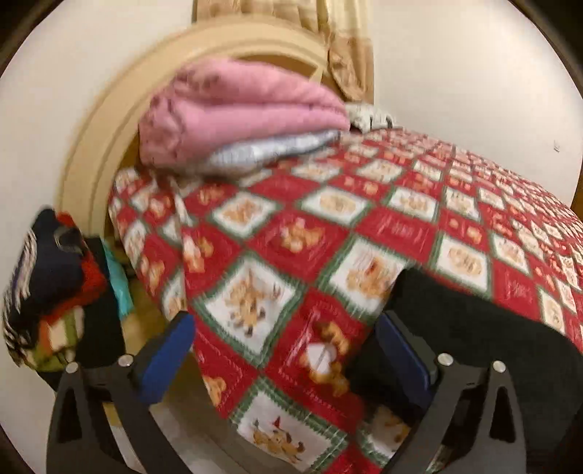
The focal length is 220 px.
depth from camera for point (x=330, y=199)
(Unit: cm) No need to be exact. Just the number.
32
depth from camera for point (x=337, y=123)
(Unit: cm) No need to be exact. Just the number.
57
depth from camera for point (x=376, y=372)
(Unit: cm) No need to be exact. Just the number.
13
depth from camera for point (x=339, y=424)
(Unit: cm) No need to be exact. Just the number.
12
